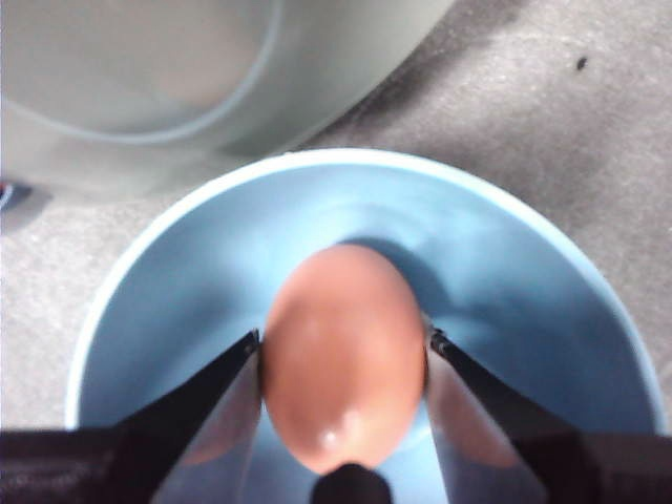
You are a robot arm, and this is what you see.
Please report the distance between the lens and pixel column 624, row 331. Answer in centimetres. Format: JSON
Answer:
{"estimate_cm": 8.5}
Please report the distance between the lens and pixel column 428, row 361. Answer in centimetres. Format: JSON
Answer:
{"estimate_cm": 11.9}
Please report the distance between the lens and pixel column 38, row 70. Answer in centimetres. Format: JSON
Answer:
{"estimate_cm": 9.5}
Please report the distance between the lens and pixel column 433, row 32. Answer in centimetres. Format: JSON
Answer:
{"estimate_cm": 14.2}
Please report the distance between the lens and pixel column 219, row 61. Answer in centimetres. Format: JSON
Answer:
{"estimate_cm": 11.4}
